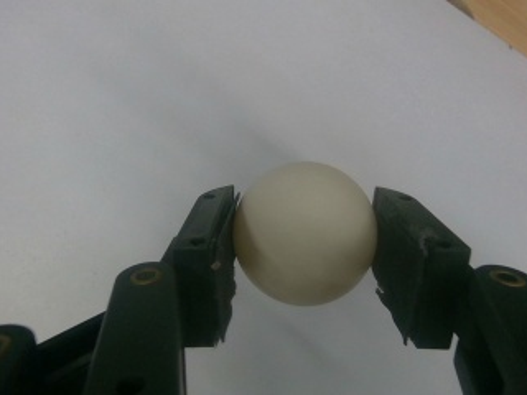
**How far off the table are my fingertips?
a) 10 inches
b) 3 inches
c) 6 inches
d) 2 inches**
b

